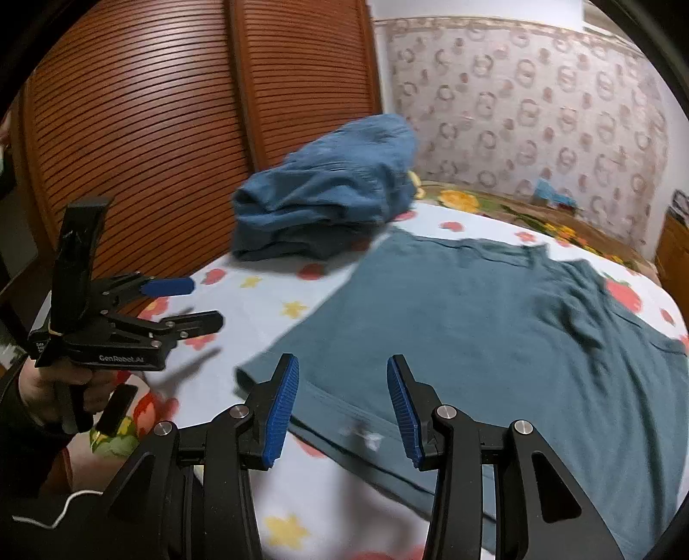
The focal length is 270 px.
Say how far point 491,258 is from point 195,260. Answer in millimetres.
I'd say 802 mm.
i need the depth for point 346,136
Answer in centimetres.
It's about 39.4 cm away.
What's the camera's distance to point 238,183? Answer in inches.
Roughly 30.8 in.
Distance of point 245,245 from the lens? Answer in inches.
That's 14.7 in.
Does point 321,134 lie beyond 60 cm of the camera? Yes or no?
Yes.
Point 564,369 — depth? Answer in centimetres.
I'd say 15.9 cm.
